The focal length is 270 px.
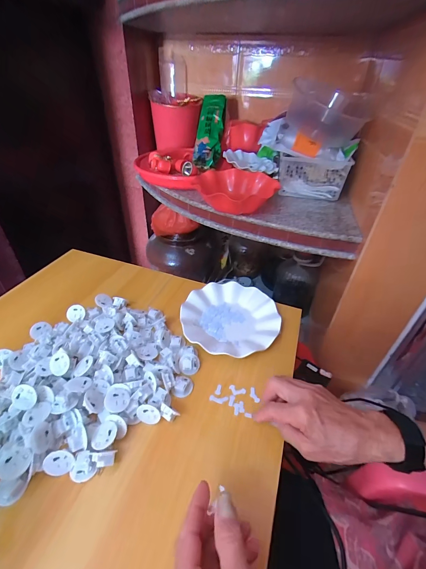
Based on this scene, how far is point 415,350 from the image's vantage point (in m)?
0.772

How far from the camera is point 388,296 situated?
702 millimetres

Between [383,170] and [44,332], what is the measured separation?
0.857m

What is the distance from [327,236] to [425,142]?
24.8 cm

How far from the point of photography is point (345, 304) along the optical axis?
2.464 ft

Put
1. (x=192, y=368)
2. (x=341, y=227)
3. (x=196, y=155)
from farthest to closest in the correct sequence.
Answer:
(x=196, y=155), (x=341, y=227), (x=192, y=368)

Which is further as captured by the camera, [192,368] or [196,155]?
[196,155]

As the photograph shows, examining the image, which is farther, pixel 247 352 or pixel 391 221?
pixel 391 221

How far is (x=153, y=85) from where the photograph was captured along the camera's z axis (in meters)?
1.158

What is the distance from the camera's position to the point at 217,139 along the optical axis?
0.911 meters

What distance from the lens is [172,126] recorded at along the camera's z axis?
103.3cm

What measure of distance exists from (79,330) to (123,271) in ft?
0.679

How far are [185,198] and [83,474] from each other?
2.214 feet

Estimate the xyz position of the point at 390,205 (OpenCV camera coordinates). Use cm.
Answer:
(35.3, -15.7, 53.8)

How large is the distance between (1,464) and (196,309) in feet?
1.124

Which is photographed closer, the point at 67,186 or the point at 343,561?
the point at 343,561

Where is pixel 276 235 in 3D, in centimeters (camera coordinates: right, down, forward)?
(16.3, -12.9, 70.1)

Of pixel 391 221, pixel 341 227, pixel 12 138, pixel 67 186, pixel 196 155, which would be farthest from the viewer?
pixel 67 186

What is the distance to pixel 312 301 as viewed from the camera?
3.606 ft

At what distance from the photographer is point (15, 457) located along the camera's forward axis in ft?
1.036

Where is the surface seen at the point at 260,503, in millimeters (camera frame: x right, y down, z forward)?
(53, 247, 320)

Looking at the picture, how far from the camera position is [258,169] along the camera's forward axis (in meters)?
0.845

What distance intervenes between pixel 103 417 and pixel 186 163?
731 mm
